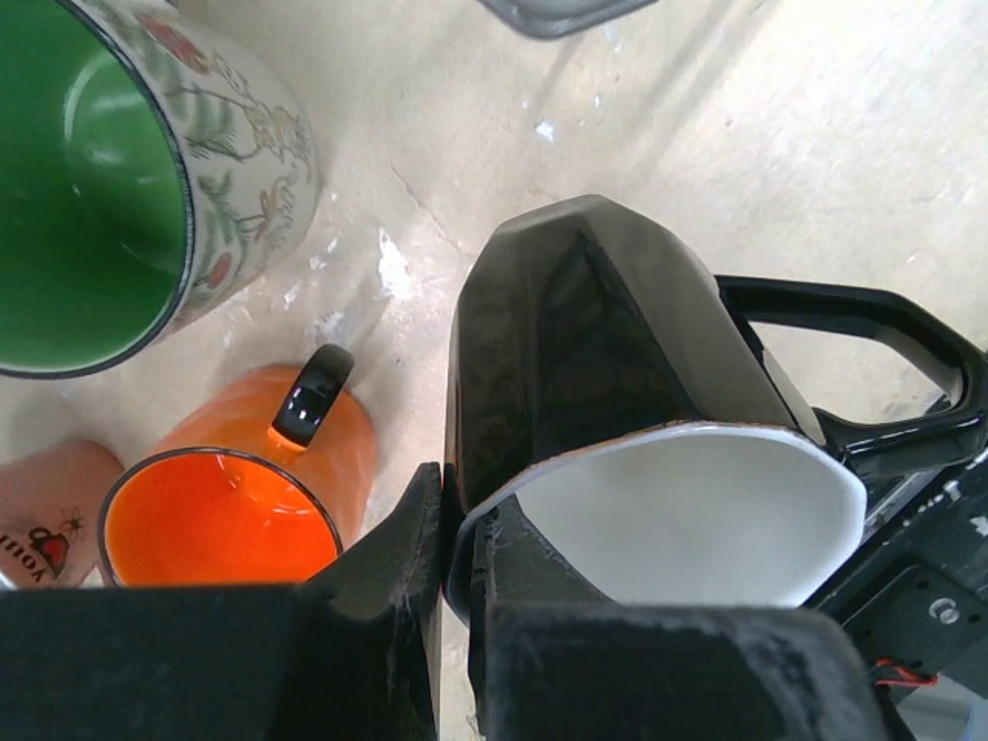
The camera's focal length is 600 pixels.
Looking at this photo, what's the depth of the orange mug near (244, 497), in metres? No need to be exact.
It's roughly 0.29 metres from the lens.
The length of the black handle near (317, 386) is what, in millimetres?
I'd put the black handle near (317, 386) at 37 millimetres.
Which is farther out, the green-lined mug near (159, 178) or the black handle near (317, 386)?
The green-lined mug.
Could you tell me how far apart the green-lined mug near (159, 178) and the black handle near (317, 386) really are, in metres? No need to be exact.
The distance is about 0.12 metres.
